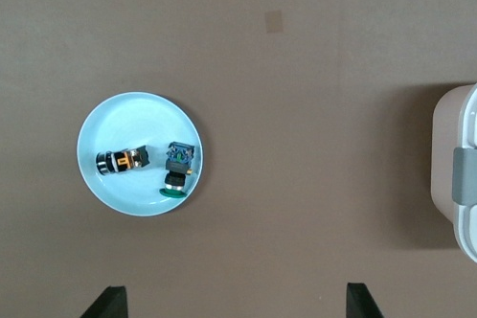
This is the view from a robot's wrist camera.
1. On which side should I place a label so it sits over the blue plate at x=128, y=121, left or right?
left
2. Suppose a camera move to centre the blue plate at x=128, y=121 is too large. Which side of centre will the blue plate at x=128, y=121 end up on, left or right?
right
